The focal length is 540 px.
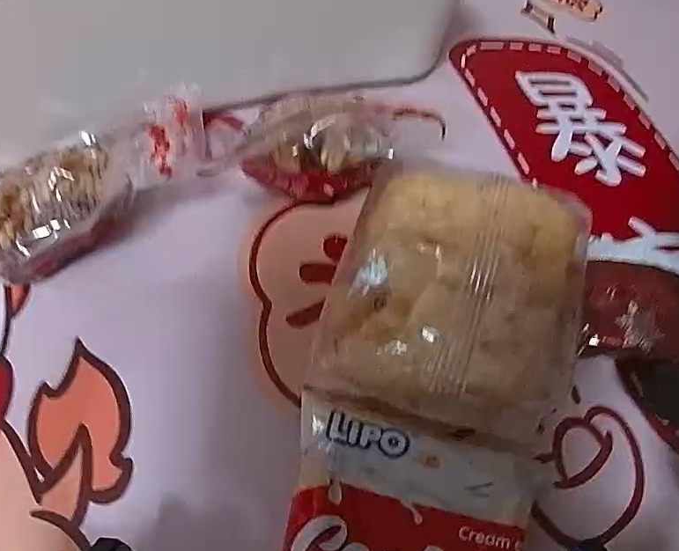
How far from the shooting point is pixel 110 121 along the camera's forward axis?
0.591ft

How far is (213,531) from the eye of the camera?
0.123 meters

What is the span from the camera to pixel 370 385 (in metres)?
0.126

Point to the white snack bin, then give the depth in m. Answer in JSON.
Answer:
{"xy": [136, 21], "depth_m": 0.147}

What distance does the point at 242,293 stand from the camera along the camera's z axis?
0.521 ft

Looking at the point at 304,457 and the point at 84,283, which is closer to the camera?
the point at 304,457

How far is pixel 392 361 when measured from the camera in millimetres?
126

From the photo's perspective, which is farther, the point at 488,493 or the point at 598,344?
the point at 598,344

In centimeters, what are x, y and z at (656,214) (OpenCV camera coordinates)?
(12.8, -3.1, 19.5)

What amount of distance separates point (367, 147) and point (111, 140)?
77mm

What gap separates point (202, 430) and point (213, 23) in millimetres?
126

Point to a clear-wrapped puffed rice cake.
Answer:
(457, 294)

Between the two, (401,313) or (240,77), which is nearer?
(401,313)

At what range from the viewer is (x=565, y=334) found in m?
0.132

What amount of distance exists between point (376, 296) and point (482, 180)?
4.8cm

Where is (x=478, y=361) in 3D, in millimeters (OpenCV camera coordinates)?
(33, 20, 125)

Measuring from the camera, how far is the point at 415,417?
0.126 m

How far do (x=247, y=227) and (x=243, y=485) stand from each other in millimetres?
81

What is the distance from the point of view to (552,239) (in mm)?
141
